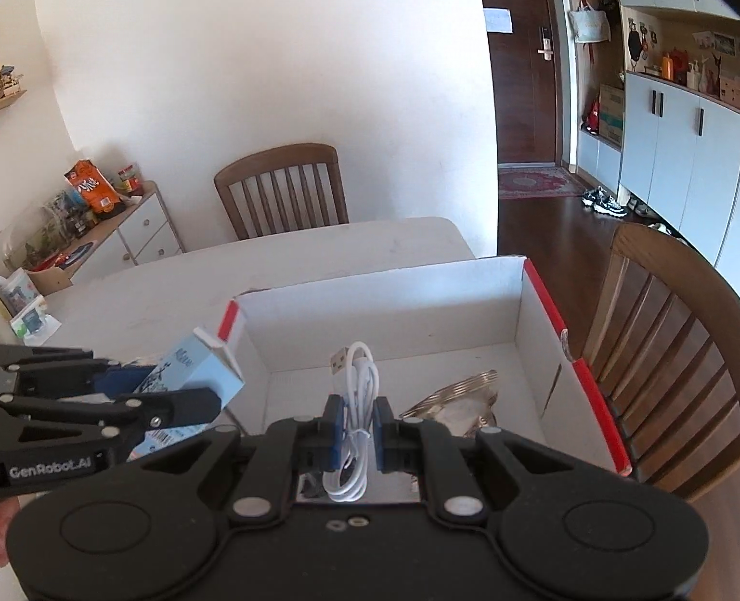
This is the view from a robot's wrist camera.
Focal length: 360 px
**The spot at pixel column 549, row 109 — depth?
A) 2.376 m
B) 0.672 m
C) 1.263 m**
A

**The spot at pixel column 619, row 265 is how far from the camera?
A) 0.522 m
B) 1.085 m**
A

**In three-dimensional space, how far apart are the spot at pixel column 457, row 271 and the spot at pixel column 619, row 265?
A) 0.164 m
B) 0.427 m
C) 0.264 m
D) 0.689 m**
B

**Determine whether the spot at pixel column 356, row 310 is positioned at a distance of less than 0.18 m from the camera.
A) Yes
B) No**
B

**Of the two, the spot at pixel column 493, row 272 and the spot at pixel column 625, row 171, which one is farther back?
A) the spot at pixel column 493, row 272
B) the spot at pixel column 625, row 171**
B

